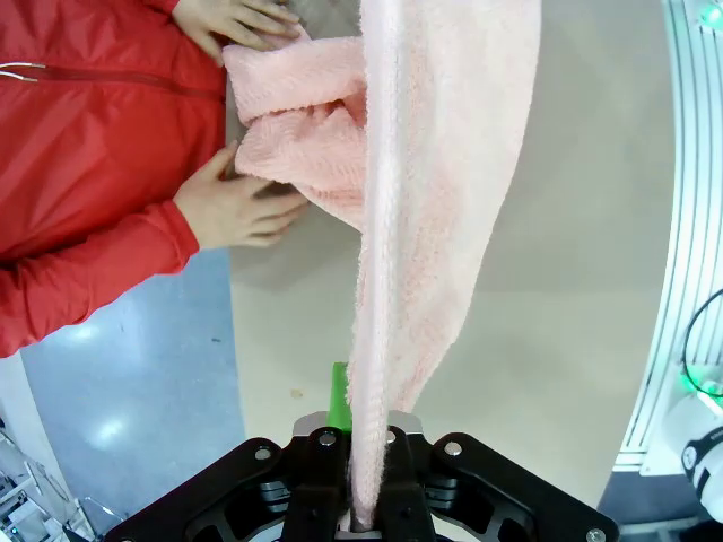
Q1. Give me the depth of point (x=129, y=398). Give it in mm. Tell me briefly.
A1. The z-distance from the camera to point (x=129, y=398) is 2009 mm.

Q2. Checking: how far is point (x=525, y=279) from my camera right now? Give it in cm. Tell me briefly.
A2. In this image, the depth of point (x=525, y=279) is roughly 47.4 cm.

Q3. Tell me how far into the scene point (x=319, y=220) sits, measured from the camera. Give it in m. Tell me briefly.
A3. The depth of point (x=319, y=220) is 0.530 m.

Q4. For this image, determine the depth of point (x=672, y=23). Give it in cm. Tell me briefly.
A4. Measured from the camera, point (x=672, y=23) is 43.5 cm away.

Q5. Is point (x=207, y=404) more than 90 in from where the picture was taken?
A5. no

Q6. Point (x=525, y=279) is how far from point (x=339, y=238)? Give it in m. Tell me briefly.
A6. From point (x=339, y=238) to point (x=525, y=279) it is 0.241 m.

